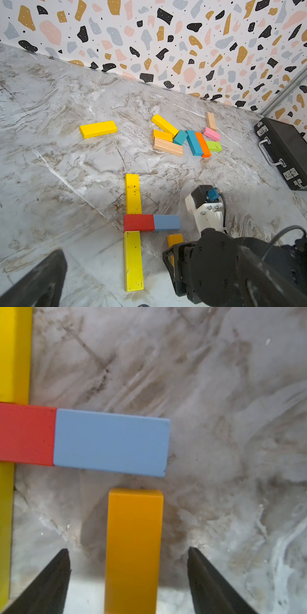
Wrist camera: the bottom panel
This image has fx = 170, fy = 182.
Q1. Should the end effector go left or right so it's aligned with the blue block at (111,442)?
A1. My answer: left.

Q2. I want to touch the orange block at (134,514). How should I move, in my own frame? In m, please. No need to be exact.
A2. 0.00 metres to the right, 0.02 metres up and 0.01 metres forward, gripper frame.

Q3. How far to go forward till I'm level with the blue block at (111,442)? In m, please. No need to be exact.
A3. Looks like 0.02 metres.

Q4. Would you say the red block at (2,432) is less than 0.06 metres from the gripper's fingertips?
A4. nope

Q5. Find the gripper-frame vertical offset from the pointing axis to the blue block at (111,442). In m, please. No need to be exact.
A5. Target offset 0.06 metres up.

